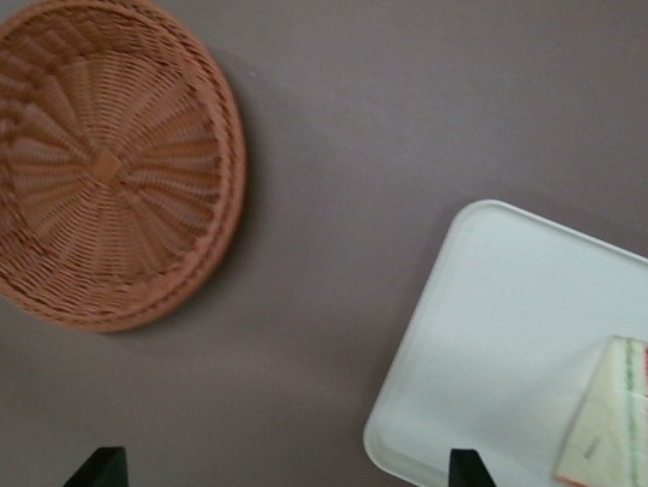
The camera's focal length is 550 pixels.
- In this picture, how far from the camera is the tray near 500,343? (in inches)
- 19.0 in
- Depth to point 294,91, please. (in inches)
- 20.0 in
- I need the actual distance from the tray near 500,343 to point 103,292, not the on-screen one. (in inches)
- 14.6 in
